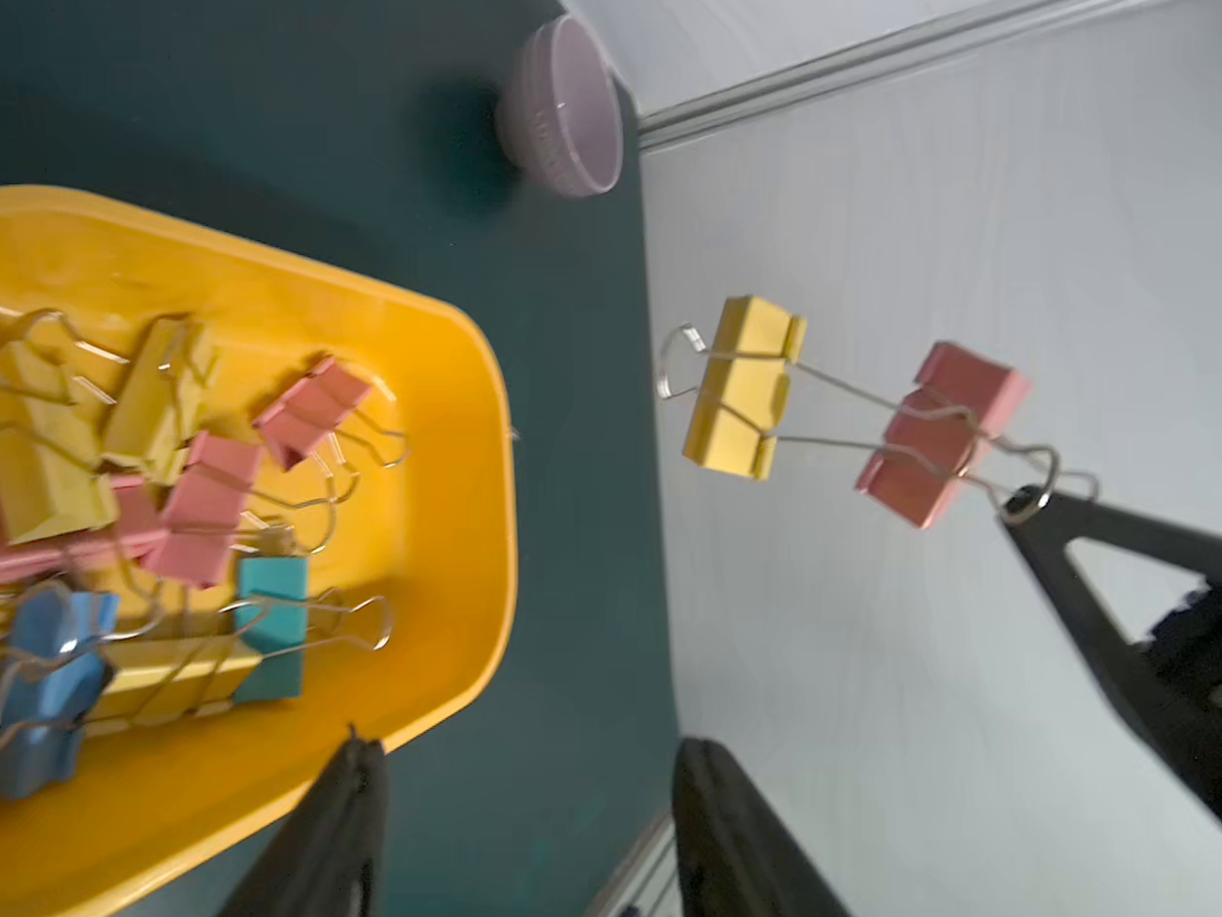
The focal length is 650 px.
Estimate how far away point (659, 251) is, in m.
0.801
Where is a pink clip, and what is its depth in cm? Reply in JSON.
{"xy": [960, 381], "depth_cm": 19.2}
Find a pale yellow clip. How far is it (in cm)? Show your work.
Position in the image: (55, 497)
Edges: (9, 342), (66, 533)
Span in the image = sqrt((66 - 9)**2 + (533 - 342)**2) = 199 px
Actual span ~ 5.3 cm
Depth = focal length * actual span / span in the image = 650 * 5.3 / 199 = 17.3 cm
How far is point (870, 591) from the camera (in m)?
0.661
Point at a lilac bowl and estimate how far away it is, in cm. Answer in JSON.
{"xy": [547, 139], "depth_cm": 43.0}
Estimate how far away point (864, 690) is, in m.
0.656
